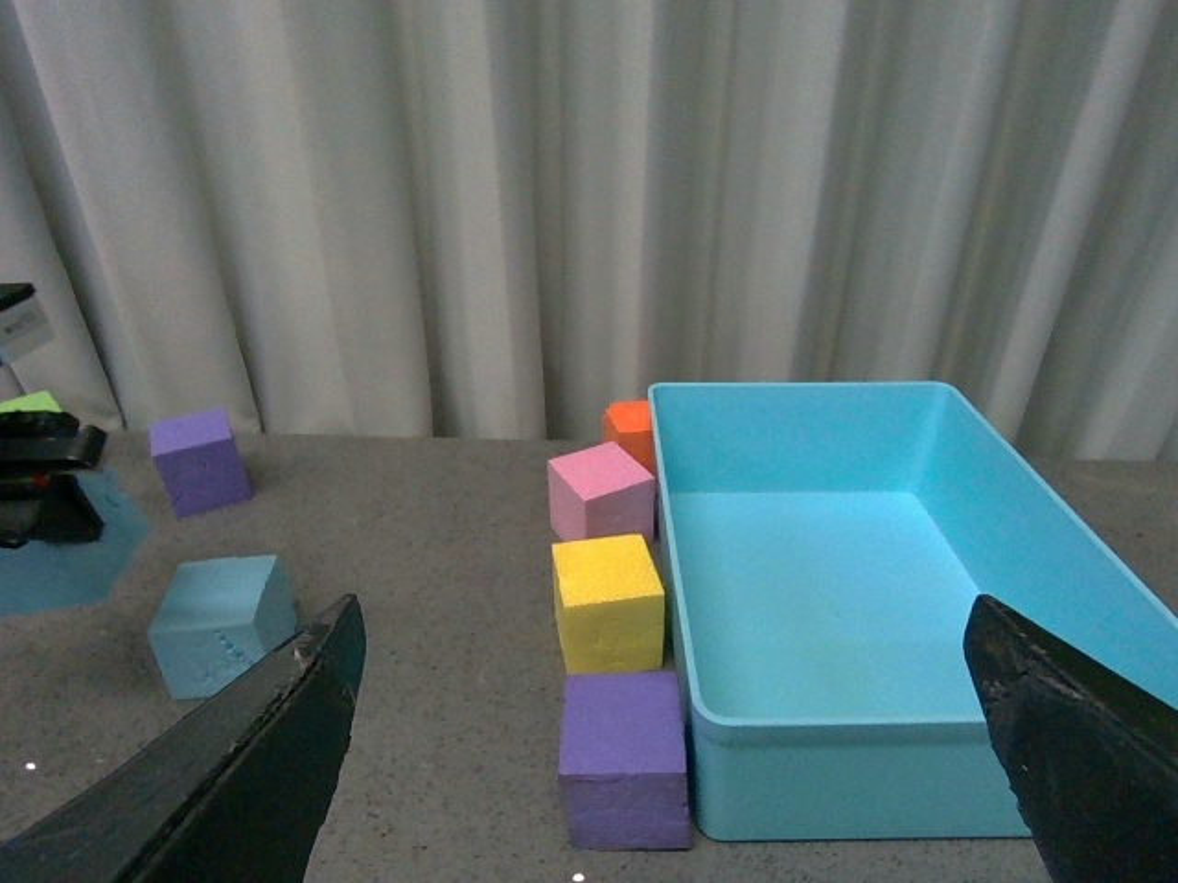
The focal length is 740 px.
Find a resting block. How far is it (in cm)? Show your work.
Position in the image: (221, 626)
Opposite edges: (150, 640), (296, 607)
Apparent span = √((296 − 150)² + (640 − 607)²) = 150 px
Actual span ≈ 8.6 cm
Depth = focal length × actual span / apparent span = 740 × 8.6 / 150 = 42.4 cm
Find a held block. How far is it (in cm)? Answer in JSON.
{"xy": [70, 576], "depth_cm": 36.2}
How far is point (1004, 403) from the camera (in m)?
0.678
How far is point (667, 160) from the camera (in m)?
0.610
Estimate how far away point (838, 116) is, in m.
0.580
